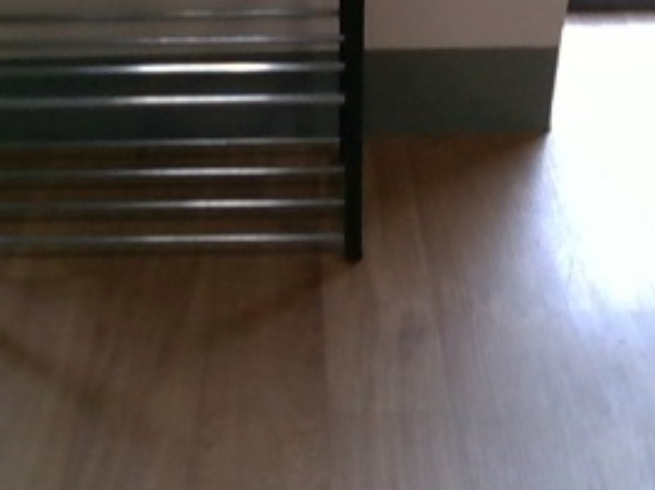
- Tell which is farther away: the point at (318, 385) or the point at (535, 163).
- The point at (535, 163).
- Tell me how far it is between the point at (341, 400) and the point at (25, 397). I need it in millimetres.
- Around 263 mm.
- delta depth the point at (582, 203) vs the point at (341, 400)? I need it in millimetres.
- Around 214 mm.
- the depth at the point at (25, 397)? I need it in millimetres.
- Around 831 mm.
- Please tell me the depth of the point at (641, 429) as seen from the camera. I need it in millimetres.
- Around 802 mm.
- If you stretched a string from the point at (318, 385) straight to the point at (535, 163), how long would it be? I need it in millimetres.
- Around 405 mm.
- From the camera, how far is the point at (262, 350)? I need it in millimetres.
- Around 869 mm.
